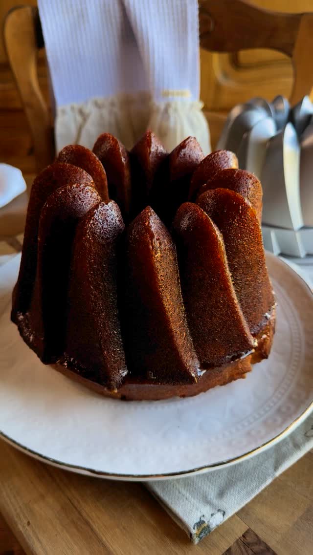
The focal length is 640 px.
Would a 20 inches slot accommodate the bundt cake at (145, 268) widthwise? yes
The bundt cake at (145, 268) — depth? Close to 18.3 inches.
